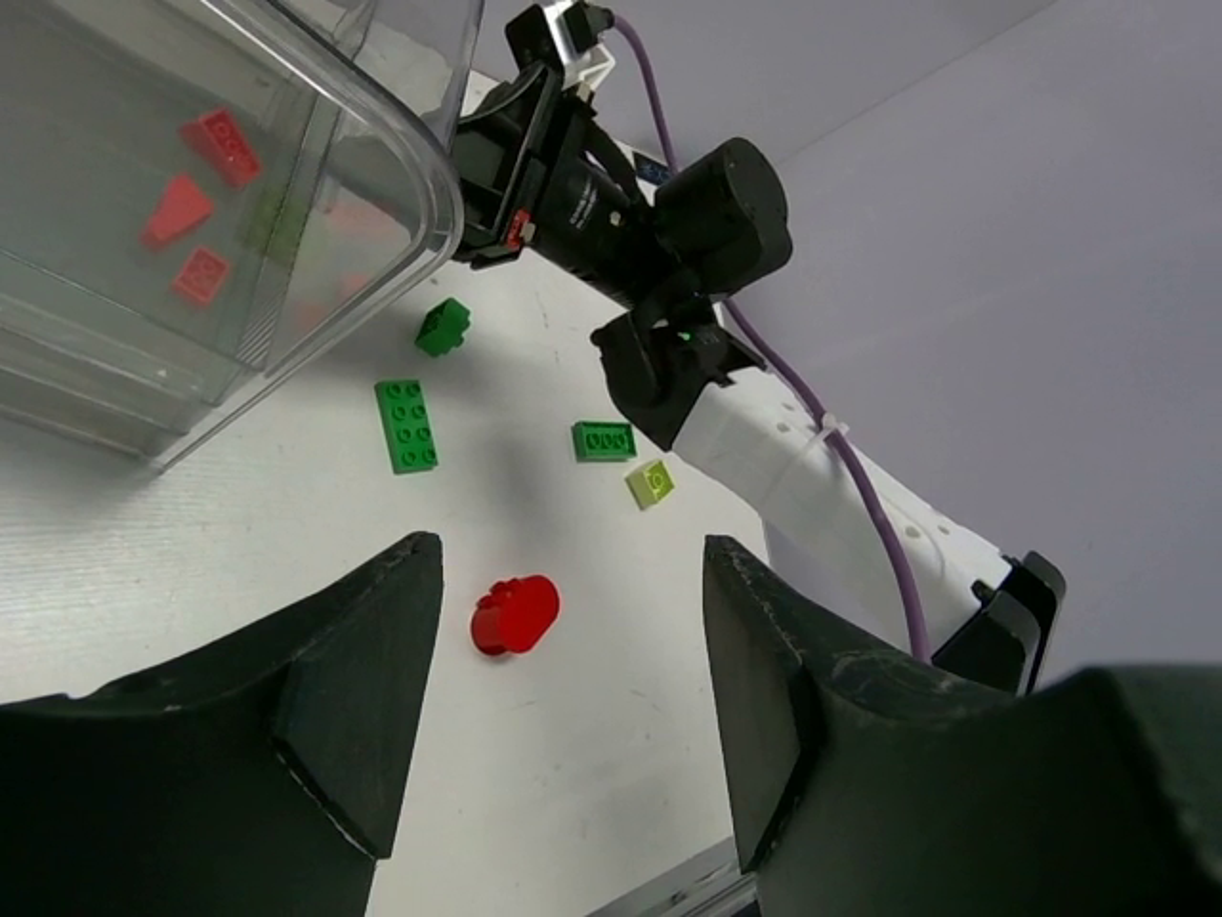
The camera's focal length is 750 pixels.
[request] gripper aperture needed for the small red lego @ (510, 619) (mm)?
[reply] 58 millimetres
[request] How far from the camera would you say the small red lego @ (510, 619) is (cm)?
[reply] 51.6 centimetres
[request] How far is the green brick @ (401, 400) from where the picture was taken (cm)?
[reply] 52.3 centimetres
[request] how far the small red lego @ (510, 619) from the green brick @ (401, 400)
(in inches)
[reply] 6.7 inches
